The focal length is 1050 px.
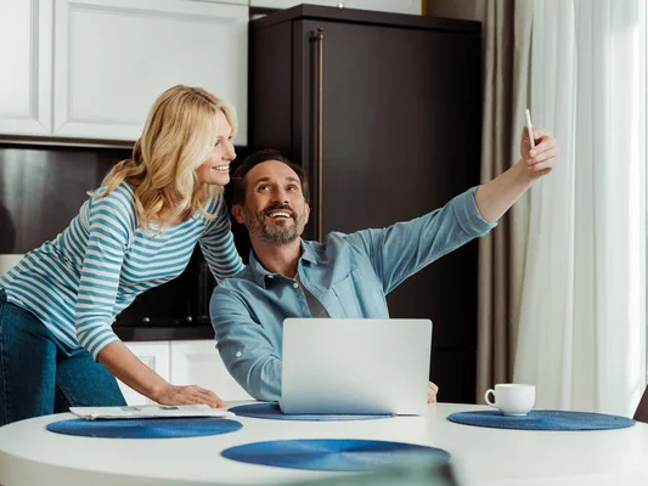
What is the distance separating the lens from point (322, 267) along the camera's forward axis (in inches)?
90.8

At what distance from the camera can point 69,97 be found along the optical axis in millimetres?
3543

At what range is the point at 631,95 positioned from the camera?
3178mm

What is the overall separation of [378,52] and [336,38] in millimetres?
172

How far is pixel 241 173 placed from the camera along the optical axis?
248 centimetres

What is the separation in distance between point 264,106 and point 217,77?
197 millimetres

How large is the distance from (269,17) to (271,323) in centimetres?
179

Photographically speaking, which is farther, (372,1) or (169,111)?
(372,1)

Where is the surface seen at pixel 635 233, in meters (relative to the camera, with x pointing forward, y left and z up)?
(3.18, -0.94, 0.03)

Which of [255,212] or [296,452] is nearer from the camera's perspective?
[296,452]

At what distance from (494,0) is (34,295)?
7.03ft

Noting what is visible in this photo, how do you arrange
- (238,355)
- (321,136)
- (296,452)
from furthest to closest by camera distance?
(321,136), (238,355), (296,452)

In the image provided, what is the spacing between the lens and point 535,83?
3.49 m

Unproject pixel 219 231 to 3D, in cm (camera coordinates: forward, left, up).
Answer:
(239, 24, 3)

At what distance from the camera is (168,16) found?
12.0ft

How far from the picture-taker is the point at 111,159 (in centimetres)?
395

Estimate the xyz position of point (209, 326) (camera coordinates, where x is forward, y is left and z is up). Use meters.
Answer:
(3.61, 0.39, -0.29)

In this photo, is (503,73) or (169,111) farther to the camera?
(503,73)

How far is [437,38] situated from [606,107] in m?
0.77

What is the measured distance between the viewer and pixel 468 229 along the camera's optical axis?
2.32 meters

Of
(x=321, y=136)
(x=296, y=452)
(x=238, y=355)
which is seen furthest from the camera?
(x=321, y=136)

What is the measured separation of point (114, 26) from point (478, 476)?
278 cm

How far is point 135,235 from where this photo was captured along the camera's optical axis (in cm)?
217
